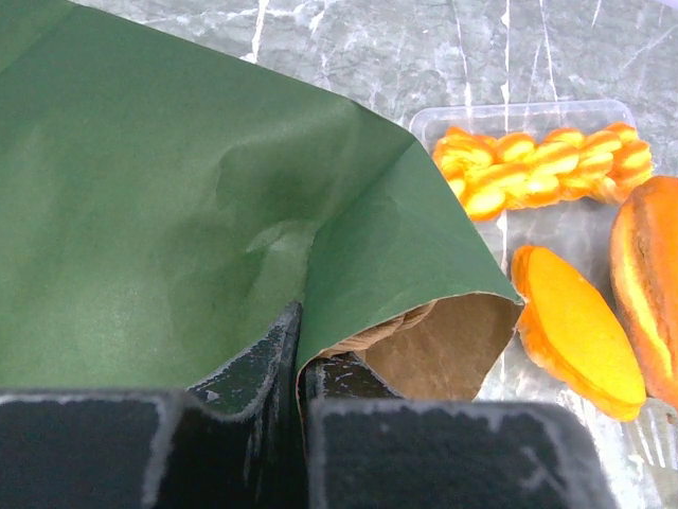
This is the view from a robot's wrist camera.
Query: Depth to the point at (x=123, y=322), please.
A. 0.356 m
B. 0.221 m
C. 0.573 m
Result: B.
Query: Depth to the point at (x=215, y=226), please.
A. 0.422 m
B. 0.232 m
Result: B.
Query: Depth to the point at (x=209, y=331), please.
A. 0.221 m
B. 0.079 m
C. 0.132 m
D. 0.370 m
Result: A.
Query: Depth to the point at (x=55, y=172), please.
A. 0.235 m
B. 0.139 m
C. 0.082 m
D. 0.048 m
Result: A.
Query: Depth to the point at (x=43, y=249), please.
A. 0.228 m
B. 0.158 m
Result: A.
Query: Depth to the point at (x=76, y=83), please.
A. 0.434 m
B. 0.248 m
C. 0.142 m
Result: B.
